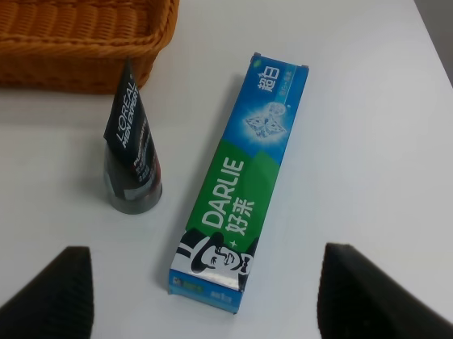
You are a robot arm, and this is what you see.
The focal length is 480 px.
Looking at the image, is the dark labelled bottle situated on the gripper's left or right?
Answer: left
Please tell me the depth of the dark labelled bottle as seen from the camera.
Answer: 14.2 inches
